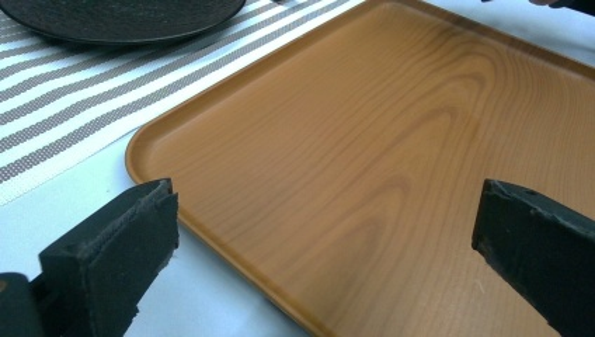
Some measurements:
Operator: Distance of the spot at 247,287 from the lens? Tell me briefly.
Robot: Around 14.6 centimeters.
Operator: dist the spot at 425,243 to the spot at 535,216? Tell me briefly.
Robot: Somewhere around 10.7 centimeters.
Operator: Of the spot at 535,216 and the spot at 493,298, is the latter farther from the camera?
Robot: Yes.
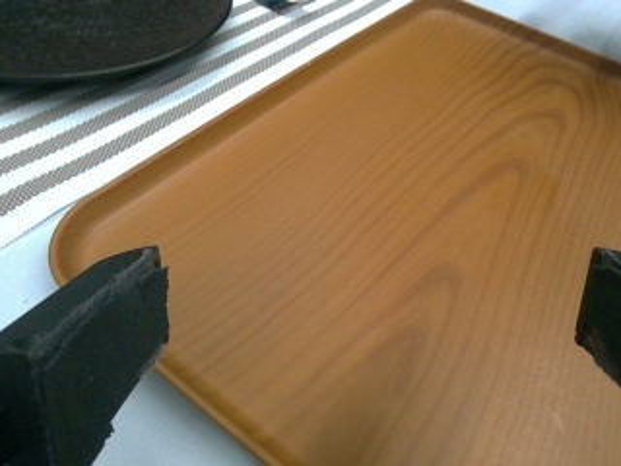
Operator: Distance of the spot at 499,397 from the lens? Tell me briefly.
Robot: Around 15.5 centimeters.
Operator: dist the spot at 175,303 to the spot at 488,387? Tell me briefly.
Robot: Somewhere around 12.6 centimeters.
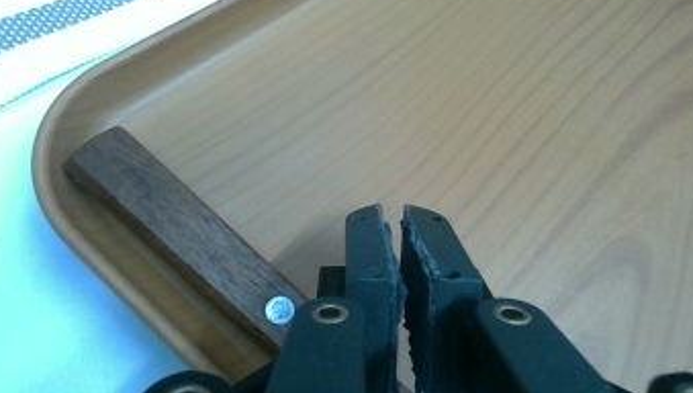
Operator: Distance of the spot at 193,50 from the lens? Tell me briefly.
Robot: Around 13.2 centimeters.
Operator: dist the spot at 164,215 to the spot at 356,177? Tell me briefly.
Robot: Somewhere around 5.3 centimeters.
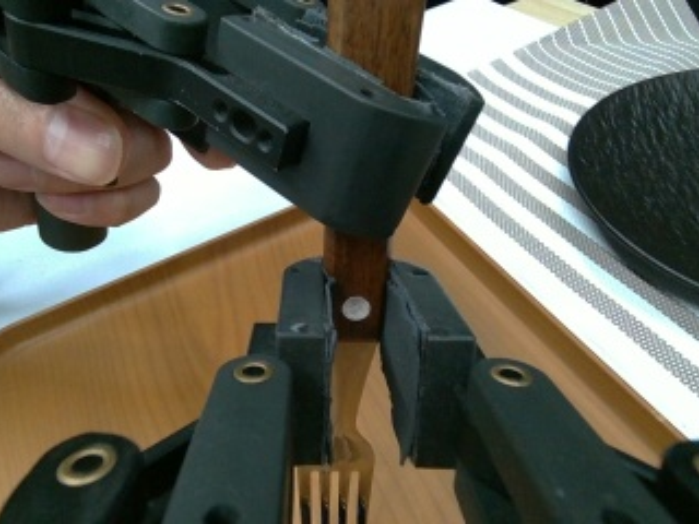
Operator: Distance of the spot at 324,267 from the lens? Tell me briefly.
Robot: Around 8.8 centimeters.
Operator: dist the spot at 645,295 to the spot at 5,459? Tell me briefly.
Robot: Somewhere around 30.8 centimeters.
